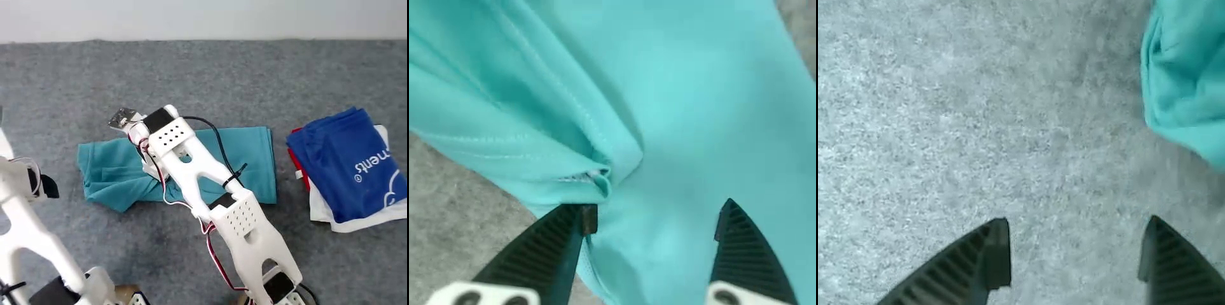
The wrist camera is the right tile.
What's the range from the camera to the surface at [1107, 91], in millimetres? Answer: 219 mm
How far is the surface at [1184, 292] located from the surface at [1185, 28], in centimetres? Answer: 12.4 cm
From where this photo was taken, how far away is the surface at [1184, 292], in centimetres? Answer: 9.6 cm
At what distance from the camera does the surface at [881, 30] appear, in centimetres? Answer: 22.1 cm
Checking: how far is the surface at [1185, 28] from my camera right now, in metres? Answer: 0.183 m
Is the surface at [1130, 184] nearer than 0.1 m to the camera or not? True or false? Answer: False
